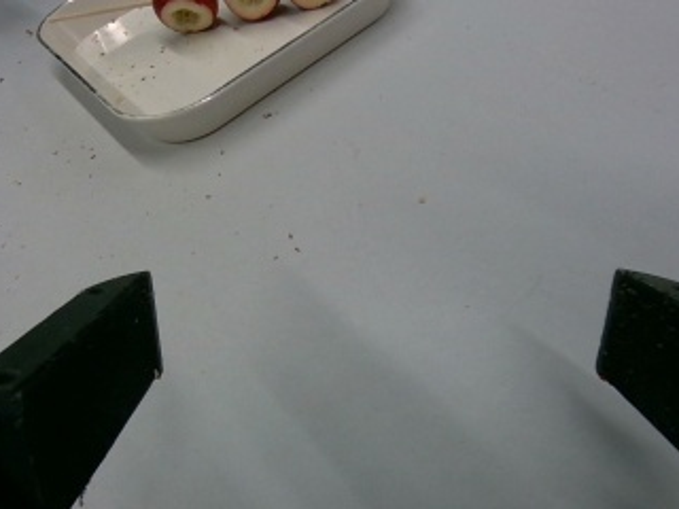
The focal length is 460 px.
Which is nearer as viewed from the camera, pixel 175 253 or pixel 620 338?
pixel 620 338

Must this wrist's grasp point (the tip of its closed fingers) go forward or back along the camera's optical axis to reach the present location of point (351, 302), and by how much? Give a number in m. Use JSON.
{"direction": "forward", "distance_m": 0.021}

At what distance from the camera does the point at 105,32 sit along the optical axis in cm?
25.5

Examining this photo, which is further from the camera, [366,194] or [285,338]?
[366,194]

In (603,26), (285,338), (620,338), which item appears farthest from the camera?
(603,26)

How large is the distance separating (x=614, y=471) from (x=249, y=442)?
0.273ft

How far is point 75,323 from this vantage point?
0.069 meters

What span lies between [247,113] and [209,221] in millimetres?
58

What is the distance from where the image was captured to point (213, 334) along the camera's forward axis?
13.5 cm

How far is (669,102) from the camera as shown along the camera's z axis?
155 millimetres

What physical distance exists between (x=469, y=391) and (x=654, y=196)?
0.271 ft

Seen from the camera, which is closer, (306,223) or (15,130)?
(306,223)

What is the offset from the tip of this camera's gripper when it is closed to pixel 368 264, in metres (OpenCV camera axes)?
(0.001, -0.004, 0.027)

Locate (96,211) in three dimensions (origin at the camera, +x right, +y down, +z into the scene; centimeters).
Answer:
(-9.3, -1.7, 17.5)

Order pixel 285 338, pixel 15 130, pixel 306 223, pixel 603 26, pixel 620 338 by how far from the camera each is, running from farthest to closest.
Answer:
pixel 15 130 > pixel 603 26 > pixel 306 223 > pixel 285 338 > pixel 620 338

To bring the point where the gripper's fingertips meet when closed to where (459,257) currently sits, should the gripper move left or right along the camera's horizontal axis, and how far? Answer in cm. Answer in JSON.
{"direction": "right", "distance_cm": 2.7}

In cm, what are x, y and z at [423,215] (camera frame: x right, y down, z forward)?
(2.7, -1.2, 14.7)

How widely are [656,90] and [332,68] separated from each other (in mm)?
123

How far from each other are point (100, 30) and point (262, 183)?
17.2 centimetres

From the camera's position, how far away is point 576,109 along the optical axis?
0.162 m

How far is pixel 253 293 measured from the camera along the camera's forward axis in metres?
0.141

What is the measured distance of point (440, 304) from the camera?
0.128 metres

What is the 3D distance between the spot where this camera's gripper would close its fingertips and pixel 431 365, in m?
0.028

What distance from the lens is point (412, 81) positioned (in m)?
0.186

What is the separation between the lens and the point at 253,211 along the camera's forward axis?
161 millimetres

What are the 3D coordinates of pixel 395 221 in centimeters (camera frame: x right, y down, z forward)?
(1.8, -1.1, 14.8)

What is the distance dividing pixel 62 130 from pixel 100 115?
0.019 meters
